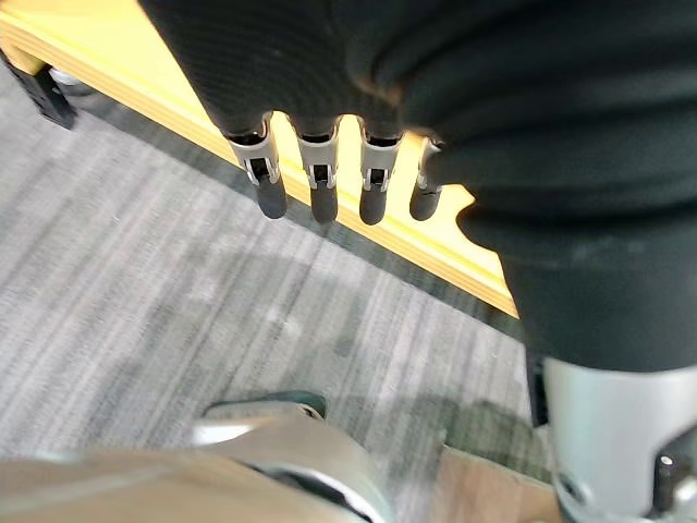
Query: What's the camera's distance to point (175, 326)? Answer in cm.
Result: 48.2 centimeters
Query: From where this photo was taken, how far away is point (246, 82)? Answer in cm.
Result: 7.8 centimeters
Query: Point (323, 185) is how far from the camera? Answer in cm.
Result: 16.7 centimeters
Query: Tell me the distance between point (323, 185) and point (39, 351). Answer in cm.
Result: 50.2 centimeters
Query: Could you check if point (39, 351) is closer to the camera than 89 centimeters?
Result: Yep
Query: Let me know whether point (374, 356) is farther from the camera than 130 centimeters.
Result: Nope
